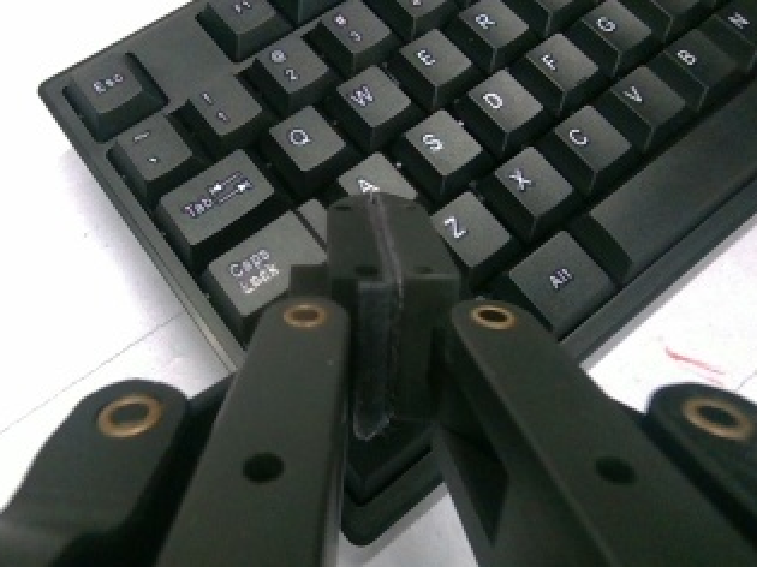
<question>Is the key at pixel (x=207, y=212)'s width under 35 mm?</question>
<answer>yes</answer>
